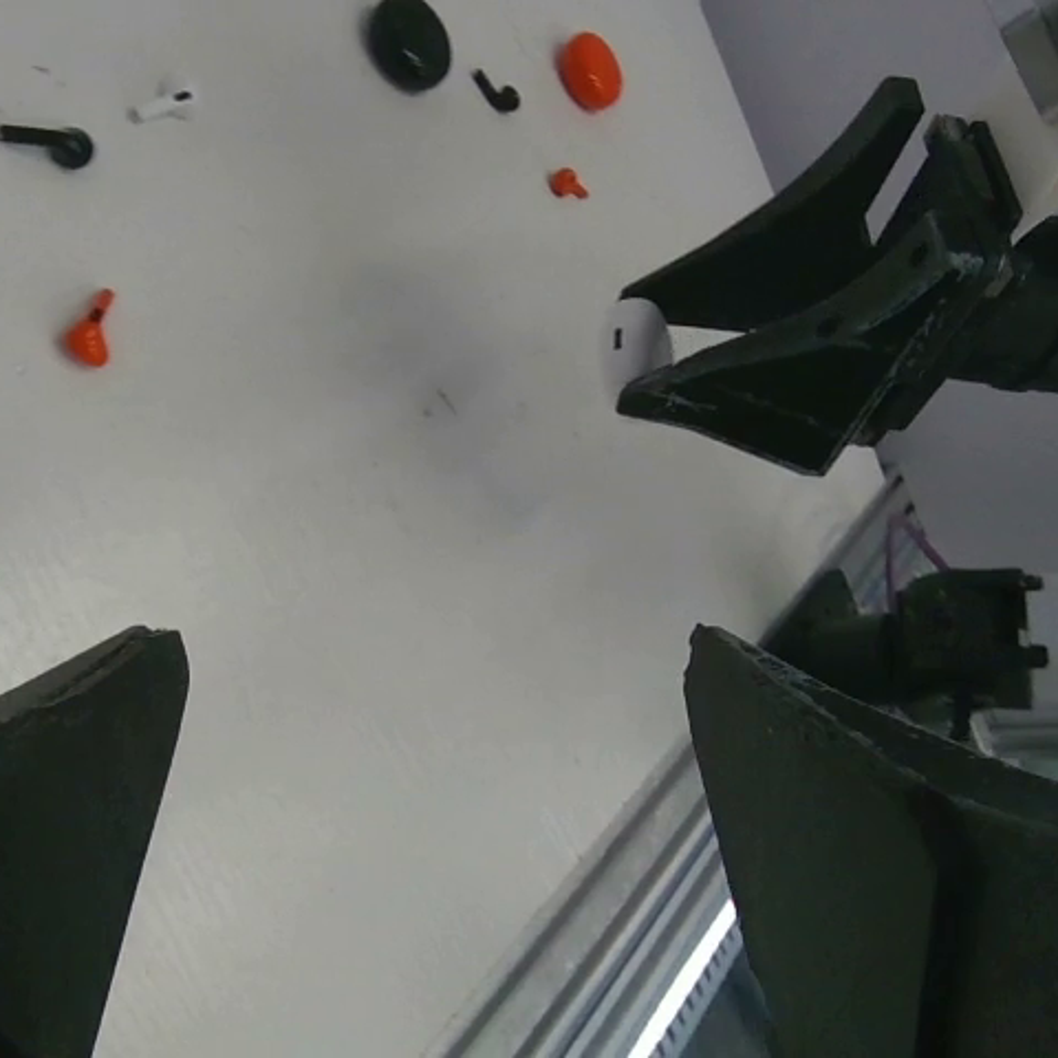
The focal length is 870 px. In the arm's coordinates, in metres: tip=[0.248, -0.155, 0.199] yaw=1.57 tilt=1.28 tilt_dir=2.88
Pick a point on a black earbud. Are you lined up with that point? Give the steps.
Black earbud: at (67, 144)
Going straight down, the gripper lands at: (71, 720)
Error right in the picture ≈ -0.035 m
Error up in the picture ≈ 0.202 m
Picture right, in the arm's axes = (cos(yaw), sin(yaw)) = (cos(1.57), sin(1.57)) = (0.001, 1.000)
Picture up, in the arm's axes = (-sin(yaw), cos(yaw)) = (-1.000, 0.001)
Move = error right · picture right + error up · picture up = -0.035 · (0.001, 1.000) + 0.202 · (-1.000, 0.001) = (-0.202, -0.035) m
Goal = tip + move = (0.248, -0.155) + (-0.202, -0.035) = (0.046, -0.190) m
Distance to move = √((-0.202)² + (-0.035)²) = 0.205 m
Lined up (within 0.02 m)? 0.205 ≥ 0.02, so no
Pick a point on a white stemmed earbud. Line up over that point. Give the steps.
White stemmed earbud: at (175, 100)
Going straight down, the gripper lands at: (71, 720)
Error right in the picture ≈ 0.002 m
Error up in the picture ≈ 0.245 m
Picture right, in the arm's axes = (cos(yaw), sin(yaw)) = (cos(1.57), sin(1.57)) = (0.001, 1.000)
Picture up, in the arm's axes = (-sin(yaw), cos(yaw)) = (-1.000, 0.001)
Move = error right · picture right + error up · picture up = 0.002 · (0.001, 1.000) + 0.245 · (-1.000, 0.001) = (-0.245, 0.002) m
Goal = tip + move = (0.248, -0.155) + (-0.245, 0.002) = (0.003, -0.153) m
Distance to move = √((-0.245)² + 0.002²) = 0.245 m
Lined up to begin with (within 0.02 m)? 0.245 ≥ 0.02, so no
